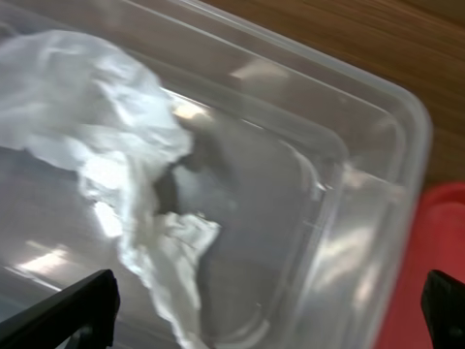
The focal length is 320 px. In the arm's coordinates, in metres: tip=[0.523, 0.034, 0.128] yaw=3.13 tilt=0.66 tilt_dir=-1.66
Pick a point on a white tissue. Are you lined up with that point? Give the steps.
White tissue: at (64, 101)
Where the gripper would land, going straight down: (259, 259)
Gap right in the image ≈ -0.122 m
Gap up in the image ≈ 0.095 m
Image right, in the arm's axes = (cos(yaw), sin(yaw)) = (cos(3.13), sin(3.13)) = (-1.000, 0.012)
Image up, in the arm's axes = (-sin(yaw), cos(yaw)) = (-0.012, -1.000)
Move = gap right × image right + gap up × image up = -0.122 × (-1.000, 0.012) + 0.095 × (-0.012, -1.000) = (0.121, -0.096) m
Target = tip + move = (0.523, 0.034) + (0.121, -0.096) = (0.644, -0.062) m
Length of the move = √(0.121² + (-0.096)²) = 0.154 m
Lined up (within 0.02 m)? 0.154 ≥ 0.02, so no
